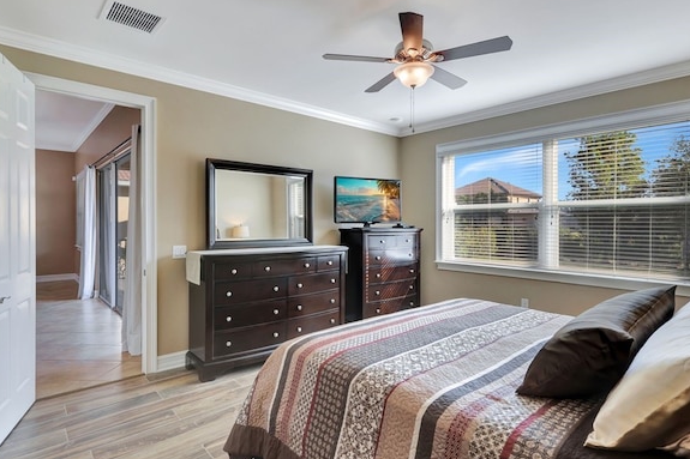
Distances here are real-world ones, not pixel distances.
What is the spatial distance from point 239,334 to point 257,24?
7.97 ft

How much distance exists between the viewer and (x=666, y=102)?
3.23 meters

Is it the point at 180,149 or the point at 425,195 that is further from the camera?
the point at 425,195

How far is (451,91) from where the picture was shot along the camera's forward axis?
12.3 feet

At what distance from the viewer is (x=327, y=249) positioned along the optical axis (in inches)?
149

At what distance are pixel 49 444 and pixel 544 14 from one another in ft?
13.3

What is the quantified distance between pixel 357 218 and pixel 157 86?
249cm

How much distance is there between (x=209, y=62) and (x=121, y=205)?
11.0 ft

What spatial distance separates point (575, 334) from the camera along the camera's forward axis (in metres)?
1.18

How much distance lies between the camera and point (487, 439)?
3.52ft

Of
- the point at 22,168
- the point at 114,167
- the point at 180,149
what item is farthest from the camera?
the point at 114,167

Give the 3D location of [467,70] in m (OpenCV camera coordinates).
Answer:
(1.06, -1.38, 3.24)

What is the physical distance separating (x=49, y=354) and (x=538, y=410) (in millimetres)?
4491

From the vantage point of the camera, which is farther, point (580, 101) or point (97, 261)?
point (97, 261)

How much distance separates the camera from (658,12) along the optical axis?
236 centimetres

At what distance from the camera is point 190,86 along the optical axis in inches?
136

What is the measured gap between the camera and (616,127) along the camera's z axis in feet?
11.5

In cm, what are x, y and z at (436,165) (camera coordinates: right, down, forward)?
(121, -84, 496)

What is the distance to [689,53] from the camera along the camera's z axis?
2.92 metres

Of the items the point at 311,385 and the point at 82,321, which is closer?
the point at 311,385

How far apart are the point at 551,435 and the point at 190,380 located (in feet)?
9.59

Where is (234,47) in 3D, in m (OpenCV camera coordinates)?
(-0.84, -1.38, 2.86)

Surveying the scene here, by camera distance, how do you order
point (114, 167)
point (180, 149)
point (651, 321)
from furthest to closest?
1. point (114, 167)
2. point (180, 149)
3. point (651, 321)
